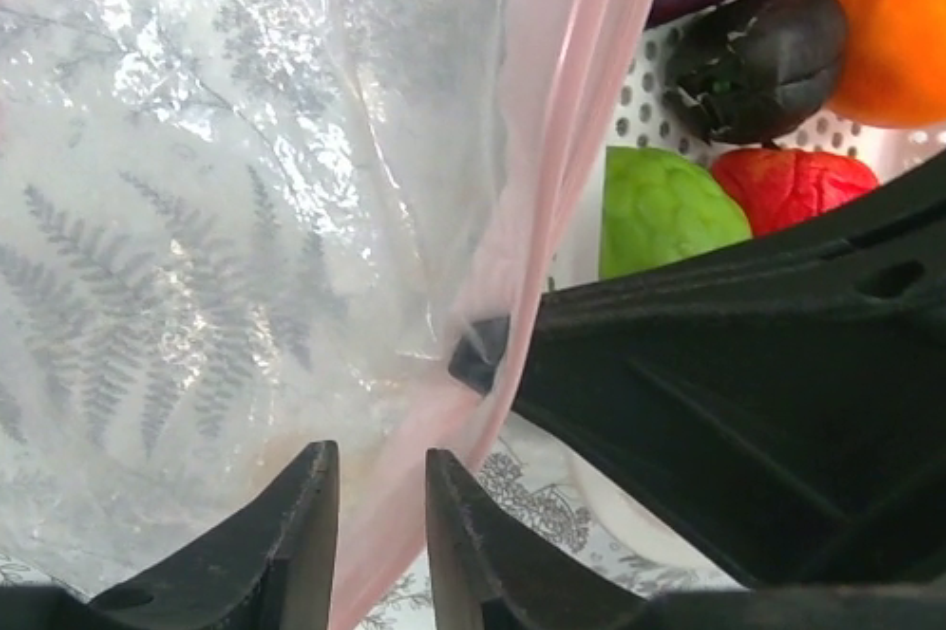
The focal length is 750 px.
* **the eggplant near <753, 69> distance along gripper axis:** 6.6in.
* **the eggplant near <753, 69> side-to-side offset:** 5.1in to the right.
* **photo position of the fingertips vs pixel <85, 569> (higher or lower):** Higher.
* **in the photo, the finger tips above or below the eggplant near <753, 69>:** Below.
